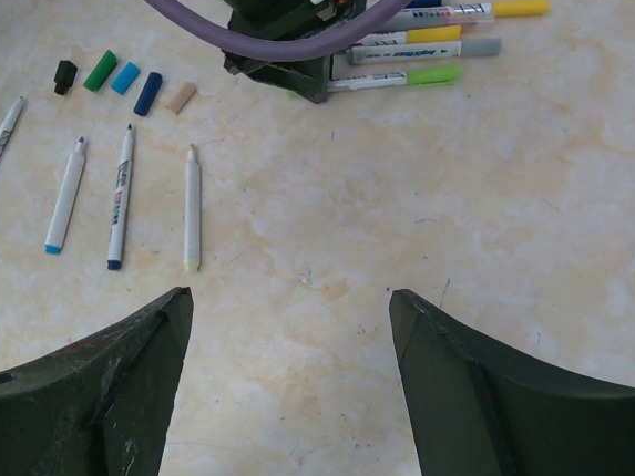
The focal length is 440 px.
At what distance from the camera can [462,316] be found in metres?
0.30

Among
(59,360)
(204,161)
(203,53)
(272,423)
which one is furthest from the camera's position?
(203,53)

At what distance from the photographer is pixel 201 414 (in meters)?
0.32

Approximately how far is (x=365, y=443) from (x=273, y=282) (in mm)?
130

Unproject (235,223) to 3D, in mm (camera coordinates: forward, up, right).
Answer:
(351, 12, -67)

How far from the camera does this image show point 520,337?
0.967 feet

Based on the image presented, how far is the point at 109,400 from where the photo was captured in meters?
0.08

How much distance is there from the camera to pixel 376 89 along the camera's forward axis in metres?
0.36

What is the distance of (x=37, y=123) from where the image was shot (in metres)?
0.41

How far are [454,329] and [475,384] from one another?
0.03 metres

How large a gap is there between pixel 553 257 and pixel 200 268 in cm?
26.2

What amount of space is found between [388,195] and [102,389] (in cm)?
28.0

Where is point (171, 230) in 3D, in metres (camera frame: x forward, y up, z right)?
(0.360, 0.006, -0.122)

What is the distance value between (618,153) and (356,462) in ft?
0.94

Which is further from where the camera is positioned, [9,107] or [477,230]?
[9,107]

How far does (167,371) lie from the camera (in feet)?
0.39

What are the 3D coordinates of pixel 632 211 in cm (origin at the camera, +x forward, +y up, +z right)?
(30.3, 1.8, 21.7)

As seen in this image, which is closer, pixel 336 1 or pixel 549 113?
pixel 336 1

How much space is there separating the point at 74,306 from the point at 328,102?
0.27m

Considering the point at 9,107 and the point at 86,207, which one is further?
the point at 9,107

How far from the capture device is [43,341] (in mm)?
353

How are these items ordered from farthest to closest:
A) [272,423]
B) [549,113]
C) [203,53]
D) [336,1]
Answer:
[203,53]
[549,113]
[272,423]
[336,1]

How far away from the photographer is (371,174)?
34.2 centimetres
